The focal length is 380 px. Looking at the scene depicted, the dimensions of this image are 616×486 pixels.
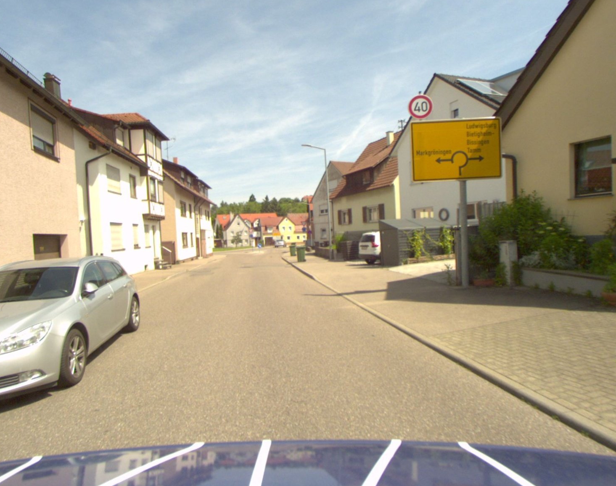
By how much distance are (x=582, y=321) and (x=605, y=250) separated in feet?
6.18

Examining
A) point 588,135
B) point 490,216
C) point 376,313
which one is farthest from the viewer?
point 490,216

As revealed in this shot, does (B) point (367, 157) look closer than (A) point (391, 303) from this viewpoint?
No

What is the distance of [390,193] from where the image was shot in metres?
29.1

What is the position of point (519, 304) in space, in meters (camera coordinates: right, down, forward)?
(4.16, 1.25, 8.18)

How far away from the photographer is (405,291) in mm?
11200

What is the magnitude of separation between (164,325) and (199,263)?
24.5m

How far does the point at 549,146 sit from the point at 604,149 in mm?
1027

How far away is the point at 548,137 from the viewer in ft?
33.0

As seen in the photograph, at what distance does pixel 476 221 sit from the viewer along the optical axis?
2071cm

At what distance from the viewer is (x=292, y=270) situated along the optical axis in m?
21.4

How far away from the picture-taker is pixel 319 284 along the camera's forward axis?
14141mm

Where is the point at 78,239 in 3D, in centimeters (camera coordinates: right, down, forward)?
(-876, -13, 1360)

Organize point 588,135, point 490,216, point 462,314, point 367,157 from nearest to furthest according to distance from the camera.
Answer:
point 462,314 → point 588,135 → point 490,216 → point 367,157

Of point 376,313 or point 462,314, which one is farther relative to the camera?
point 376,313

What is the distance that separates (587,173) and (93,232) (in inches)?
700

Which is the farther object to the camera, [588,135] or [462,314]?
[588,135]

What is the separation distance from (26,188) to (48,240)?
2363 millimetres

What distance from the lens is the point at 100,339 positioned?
5077mm

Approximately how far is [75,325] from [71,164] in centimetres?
1132

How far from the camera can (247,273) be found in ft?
65.2

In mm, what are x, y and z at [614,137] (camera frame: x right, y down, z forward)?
(6321, -2201, 8866)

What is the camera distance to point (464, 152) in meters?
9.94
